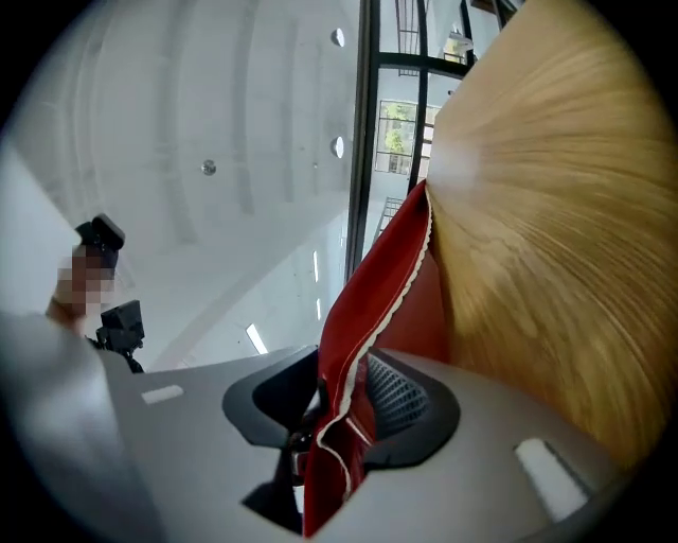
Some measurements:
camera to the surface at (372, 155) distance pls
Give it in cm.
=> About 51.9 cm.
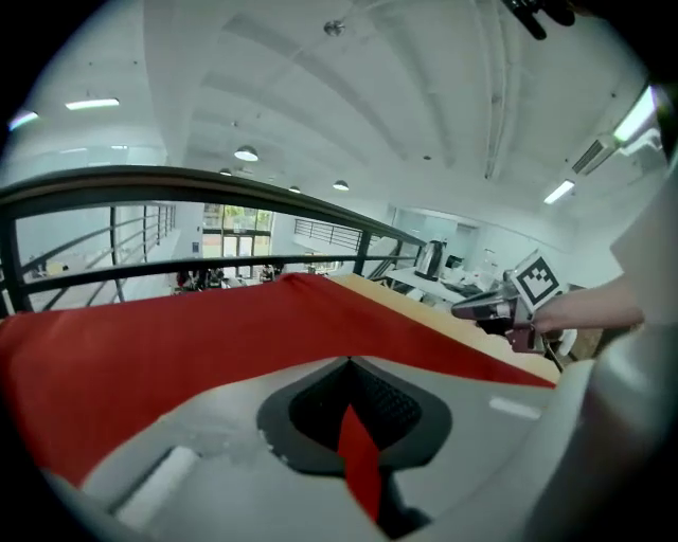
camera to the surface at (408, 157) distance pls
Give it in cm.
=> About 403.1 cm.
